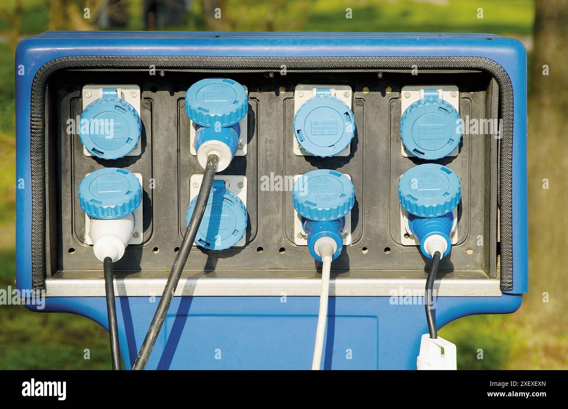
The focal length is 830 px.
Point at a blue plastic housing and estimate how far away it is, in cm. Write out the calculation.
Position in the image: (274, 317)
Opposite edges: (19, 206), (524, 230)
Apparent size = sqrt((524 - 19)**2 + (230 - 206)**2) = 506 px
Real size ~ 63.8 cm
Distance = focal length * real size / apparent size = 830 * 63.8 / 506 = 104.7 cm
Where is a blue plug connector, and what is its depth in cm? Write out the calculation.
Position in the image: (430, 206)
Opposite edges: (426, 164), (431, 257)
Apparent size = sqrt((431 - 426)**2 + (257 - 164)**2) = 93 px
Real size ~ 11.5 cm
Distance = focal length * real size / apparent size = 830 * 11.5 / 93 = 102.6 cm
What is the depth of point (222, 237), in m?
1.049
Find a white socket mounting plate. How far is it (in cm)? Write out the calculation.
Position in the image: (310, 94)
Opposite edges: (306, 155), (327, 84)
Apparent size = sqrt((327 - 306)**2 + (155 - 84)**2) = 74 px
Real size ~ 9.6 cm
Distance = focal length * real size / apparent size = 830 * 9.6 / 74 = 107.7 cm
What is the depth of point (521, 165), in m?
1.032
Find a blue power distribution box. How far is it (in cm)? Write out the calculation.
Position in the image: (261, 175)
Opposite edges: (19, 183), (524, 191)
Apparent size = sqrt((524 - 19)**2 + (191 - 183)**2) = 505 px
Real size ~ 64.3 cm
Distance = focal length * real size / apparent size = 830 * 64.3 / 505 = 105.7 cm
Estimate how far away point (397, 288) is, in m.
1.044
